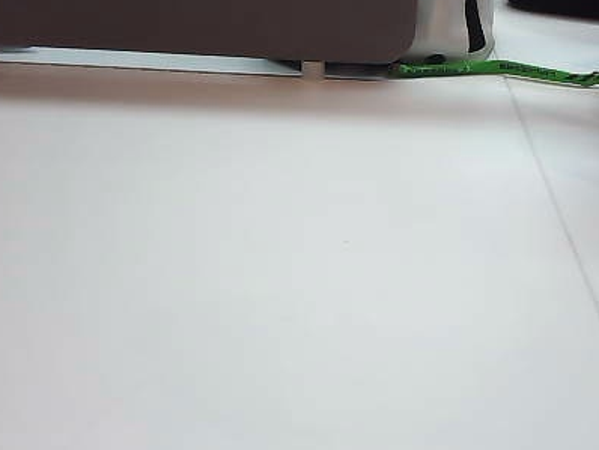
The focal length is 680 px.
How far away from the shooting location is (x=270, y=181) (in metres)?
0.50

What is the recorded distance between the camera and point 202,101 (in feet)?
2.10

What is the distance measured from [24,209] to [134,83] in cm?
25.2

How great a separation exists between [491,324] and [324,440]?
0.12 metres

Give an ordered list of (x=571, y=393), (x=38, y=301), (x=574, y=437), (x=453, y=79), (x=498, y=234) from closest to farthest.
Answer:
(x=574, y=437) < (x=571, y=393) < (x=38, y=301) < (x=498, y=234) < (x=453, y=79)

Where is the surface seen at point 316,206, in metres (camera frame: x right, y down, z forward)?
(0.012, -0.012, 0.470)

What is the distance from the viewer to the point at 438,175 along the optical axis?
51.0 cm

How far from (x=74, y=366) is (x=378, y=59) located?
1.462 feet

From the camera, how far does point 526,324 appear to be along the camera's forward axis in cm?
35.9

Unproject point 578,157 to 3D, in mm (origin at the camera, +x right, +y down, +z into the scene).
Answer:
(224, -54, 536)

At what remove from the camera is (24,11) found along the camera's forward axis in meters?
0.69

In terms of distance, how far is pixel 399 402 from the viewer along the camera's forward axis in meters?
0.31

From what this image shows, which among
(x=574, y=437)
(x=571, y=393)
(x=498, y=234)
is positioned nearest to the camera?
(x=574, y=437)

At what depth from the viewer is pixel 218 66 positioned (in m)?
0.73

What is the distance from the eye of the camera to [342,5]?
0.65 meters

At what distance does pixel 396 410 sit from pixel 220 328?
103mm

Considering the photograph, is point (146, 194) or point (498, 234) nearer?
point (498, 234)

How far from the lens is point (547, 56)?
2.531 feet

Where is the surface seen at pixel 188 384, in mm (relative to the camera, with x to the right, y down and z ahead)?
(-51, 74, 325)

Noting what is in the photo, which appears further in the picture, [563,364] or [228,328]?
[228,328]

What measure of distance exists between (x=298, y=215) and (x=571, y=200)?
0.19 meters

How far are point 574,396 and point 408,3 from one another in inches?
17.19

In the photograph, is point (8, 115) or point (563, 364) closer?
point (563, 364)
